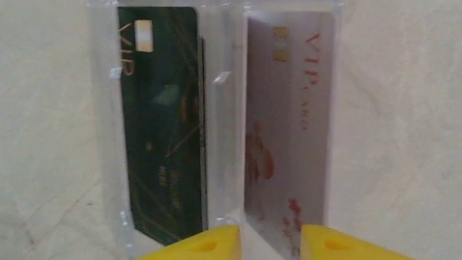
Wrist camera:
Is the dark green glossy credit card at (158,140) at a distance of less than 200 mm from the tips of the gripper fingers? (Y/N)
Y

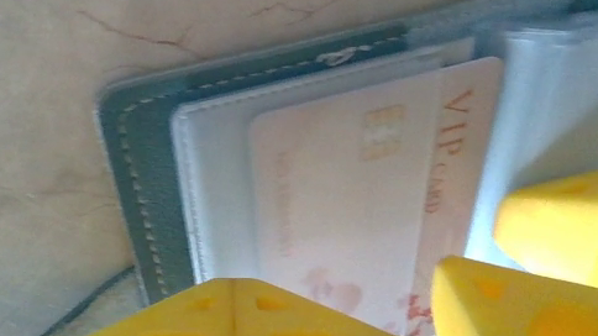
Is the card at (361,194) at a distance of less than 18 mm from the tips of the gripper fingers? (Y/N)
N

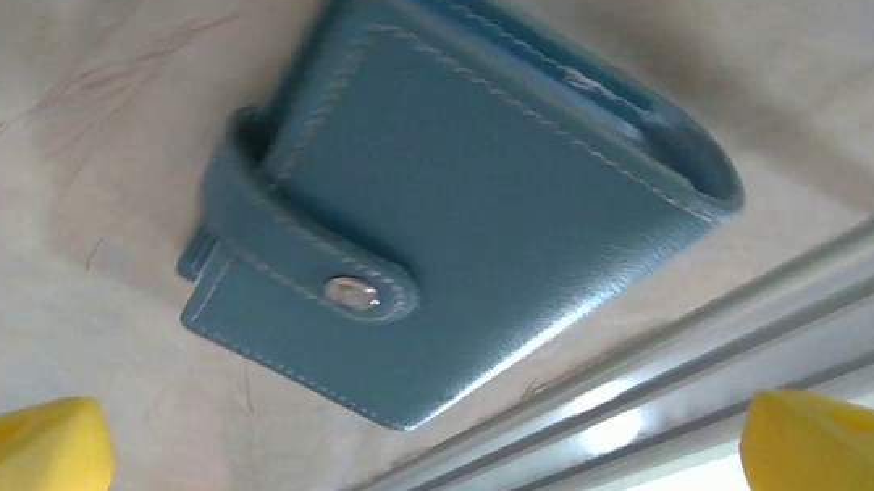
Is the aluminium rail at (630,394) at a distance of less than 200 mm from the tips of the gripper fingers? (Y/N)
Y

